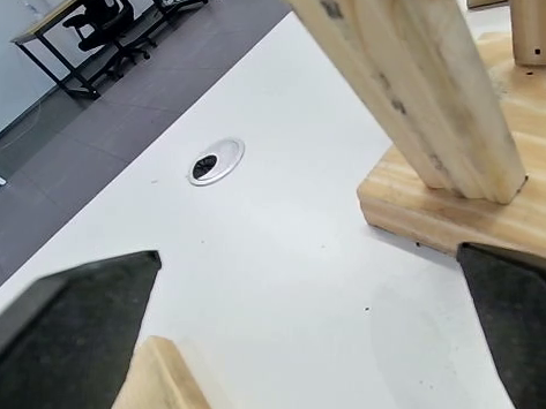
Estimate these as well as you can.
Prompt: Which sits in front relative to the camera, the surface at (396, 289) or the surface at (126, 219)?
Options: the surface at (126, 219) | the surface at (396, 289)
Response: the surface at (396, 289)

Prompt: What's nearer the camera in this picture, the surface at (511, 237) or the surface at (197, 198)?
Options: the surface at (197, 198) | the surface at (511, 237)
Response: the surface at (511, 237)

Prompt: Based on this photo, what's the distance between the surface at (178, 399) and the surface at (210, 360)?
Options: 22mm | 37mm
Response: 37mm

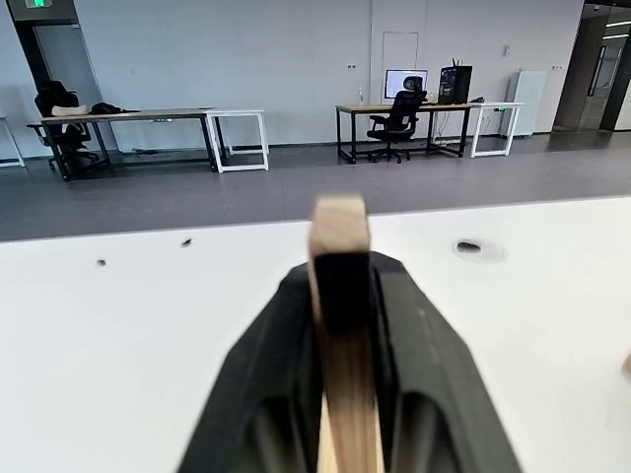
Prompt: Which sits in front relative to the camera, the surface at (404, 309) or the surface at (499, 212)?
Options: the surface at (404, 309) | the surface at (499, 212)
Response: the surface at (404, 309)

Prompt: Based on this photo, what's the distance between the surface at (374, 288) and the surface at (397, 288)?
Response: 6mm

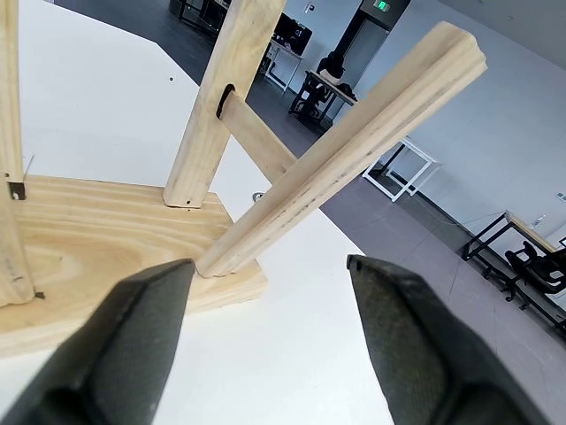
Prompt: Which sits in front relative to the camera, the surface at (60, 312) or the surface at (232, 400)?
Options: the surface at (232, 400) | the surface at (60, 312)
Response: the surface at (60, 312)

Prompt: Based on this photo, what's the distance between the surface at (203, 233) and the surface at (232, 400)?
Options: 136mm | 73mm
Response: 136mm

